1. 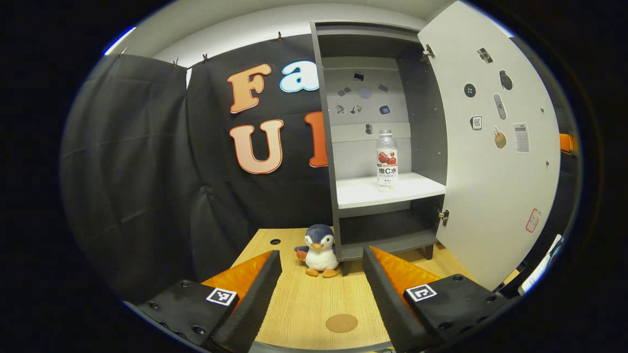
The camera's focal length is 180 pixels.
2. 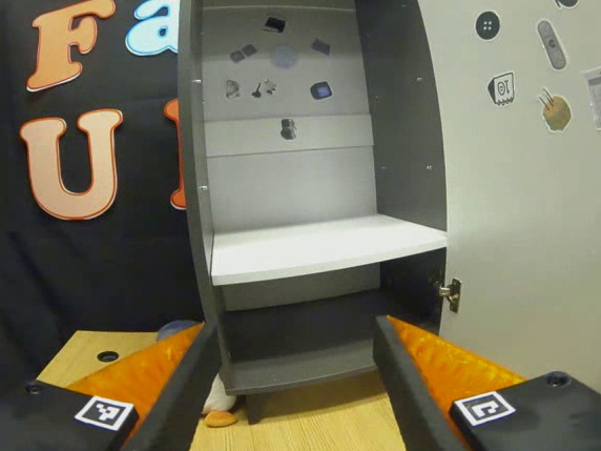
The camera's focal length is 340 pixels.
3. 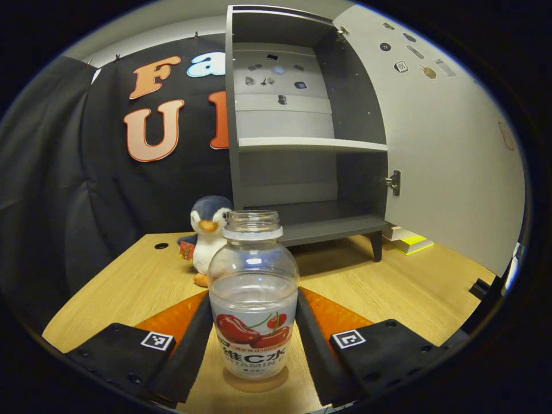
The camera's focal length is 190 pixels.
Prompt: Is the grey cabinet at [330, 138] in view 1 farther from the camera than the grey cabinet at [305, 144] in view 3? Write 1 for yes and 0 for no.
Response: 1

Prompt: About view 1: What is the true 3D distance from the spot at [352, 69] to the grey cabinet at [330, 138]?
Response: 49.3 cm.

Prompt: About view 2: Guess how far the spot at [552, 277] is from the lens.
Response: 29.8 cm.

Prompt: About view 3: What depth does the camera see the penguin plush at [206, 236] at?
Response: 39.1 cm.

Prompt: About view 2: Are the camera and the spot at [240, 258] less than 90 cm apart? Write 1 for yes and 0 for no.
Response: 1

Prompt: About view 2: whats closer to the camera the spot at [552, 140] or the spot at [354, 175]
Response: The spot at [552, 140].

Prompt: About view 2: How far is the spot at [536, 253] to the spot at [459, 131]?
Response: 21.6 cm.

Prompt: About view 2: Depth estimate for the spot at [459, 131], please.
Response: 41.5 cm.

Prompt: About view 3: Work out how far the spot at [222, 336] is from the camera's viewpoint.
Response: 9.9 cm.

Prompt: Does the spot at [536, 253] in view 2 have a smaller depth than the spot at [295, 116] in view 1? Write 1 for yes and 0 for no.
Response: 1

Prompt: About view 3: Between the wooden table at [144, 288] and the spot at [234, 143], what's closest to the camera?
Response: The spot at [234, 143].

